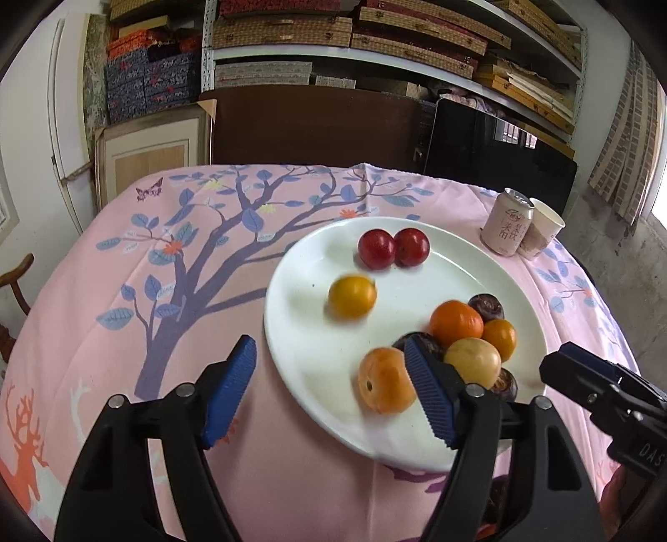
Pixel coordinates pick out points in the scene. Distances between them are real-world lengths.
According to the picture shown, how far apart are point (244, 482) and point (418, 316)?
19.7 centimetres

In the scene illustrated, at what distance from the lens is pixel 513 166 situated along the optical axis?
2.884ft

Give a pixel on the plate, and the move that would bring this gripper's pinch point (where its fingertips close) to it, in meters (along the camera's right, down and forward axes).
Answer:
(417, 442), offset (0.057, 0.074, 0.003)

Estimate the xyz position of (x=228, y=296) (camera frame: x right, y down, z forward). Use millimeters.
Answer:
(-92, 19, 219)

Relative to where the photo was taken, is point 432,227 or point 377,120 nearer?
point 432,227

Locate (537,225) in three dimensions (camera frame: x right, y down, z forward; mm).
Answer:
(314, -75, 288)

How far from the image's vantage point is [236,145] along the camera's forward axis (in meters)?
0.89

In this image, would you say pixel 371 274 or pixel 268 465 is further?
pixel 371 274

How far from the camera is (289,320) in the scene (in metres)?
0.19

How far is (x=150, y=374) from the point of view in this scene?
15.5 cm

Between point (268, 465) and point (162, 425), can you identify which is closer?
point (162, 425)

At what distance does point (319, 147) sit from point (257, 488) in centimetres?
103.8

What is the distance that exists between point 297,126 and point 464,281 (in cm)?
89.4

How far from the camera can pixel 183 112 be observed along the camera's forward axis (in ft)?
2.46

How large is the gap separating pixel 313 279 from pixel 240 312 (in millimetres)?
73

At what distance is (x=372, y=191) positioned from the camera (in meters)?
0.40

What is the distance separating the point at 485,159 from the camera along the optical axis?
34.11 inches

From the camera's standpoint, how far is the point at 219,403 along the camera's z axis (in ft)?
0.23
